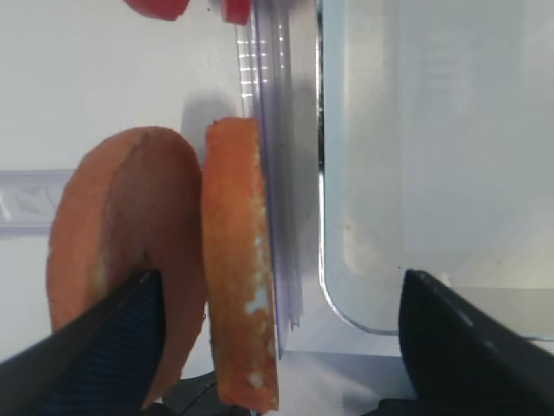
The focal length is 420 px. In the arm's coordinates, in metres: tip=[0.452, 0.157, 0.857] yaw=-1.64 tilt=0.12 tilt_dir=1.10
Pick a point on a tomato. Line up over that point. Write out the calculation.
Tomato: pixel (162, 13)
Going straight down, the gripper lands at: (281, 286)
Gap right in the picture ≈ -0.038 m
Gap up in the picture ≈ 0.074 m
Picture right, in the arm's axes = (cos(yaw), sin(yaw)) = (cos(-1.64), sin(-1.64)) = (-0.069, -0.998)
Picture up, in the arm's axes = (-sin(yaw), cos(yaw)) = (0.998, -0.069)
Move = gap right × picture right + gap up × picture up = -0.038 × (-0.069, -0.998) + 0.074 × (0.998, -0.069) = (0.076, 0.033) m
Goal = tip + move = (0.452, 0.157) + (0.076, 0.033) = (0.528, 0.190) m
Distance to move = √(0.076² + 0.033²) = 0.083 m
Already lined up (within 0.02 m)? 0.083 ≥ 0.02, so no
